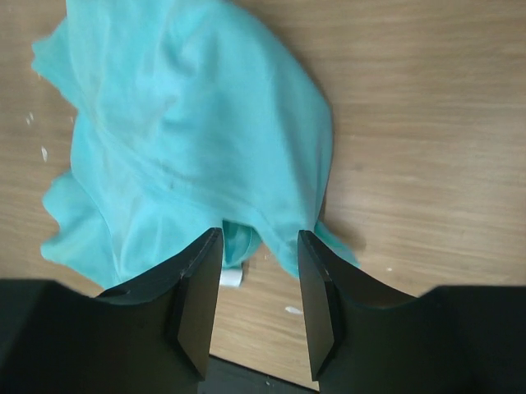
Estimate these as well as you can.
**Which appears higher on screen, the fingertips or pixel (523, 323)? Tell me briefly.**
The fingertips are higher in the picture.

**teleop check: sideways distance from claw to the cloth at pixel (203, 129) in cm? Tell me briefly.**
4.2 centimeters left, more or less.

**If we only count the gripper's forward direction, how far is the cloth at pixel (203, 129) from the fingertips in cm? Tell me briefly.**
Estimated 10.6 centimeters.

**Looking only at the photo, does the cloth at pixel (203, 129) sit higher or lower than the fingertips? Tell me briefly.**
In the photo, the cloth at pixel (203, 129) appears higher than the fingertips.

